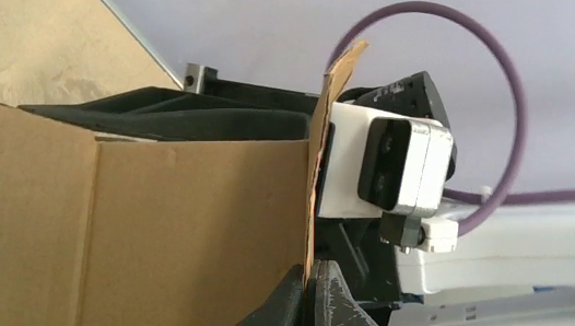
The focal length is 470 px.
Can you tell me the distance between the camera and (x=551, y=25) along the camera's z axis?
452 millimetres

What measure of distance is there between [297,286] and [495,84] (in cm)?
47.4

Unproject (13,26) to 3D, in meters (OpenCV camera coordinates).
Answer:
(-0.187, -0.093, 0.350)

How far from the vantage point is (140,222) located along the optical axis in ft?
0.583

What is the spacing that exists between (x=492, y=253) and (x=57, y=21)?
360 mm

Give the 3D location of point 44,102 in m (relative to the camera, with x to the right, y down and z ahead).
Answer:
(-0.169, -0.042, 0.351)

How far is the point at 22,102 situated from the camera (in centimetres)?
33.7

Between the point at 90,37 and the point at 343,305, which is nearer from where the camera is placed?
the point at 343,305

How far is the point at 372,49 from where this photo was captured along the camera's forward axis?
50.1cm

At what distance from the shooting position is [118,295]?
168 millimetres

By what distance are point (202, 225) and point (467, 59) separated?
41.6 cm

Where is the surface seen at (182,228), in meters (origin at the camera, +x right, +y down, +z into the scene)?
(-0.038, 0.024, 0.175)

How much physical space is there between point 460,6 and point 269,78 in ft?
0.719

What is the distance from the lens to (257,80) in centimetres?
55.0

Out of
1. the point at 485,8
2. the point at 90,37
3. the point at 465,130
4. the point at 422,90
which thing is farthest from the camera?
the point at 465,130

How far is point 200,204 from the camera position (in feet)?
0.585

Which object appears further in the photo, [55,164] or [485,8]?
[485,8]

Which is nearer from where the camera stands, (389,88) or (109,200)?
(109,200)

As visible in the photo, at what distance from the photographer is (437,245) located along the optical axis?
21.7cm

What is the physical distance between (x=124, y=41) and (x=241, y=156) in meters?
0.306

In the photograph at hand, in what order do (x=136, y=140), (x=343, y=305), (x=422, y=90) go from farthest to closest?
(x=422, y=90)
(x=136, y=140)
(x=343, y=305)

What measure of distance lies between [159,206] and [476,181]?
53.7cm

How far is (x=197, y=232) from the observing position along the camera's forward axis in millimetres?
173
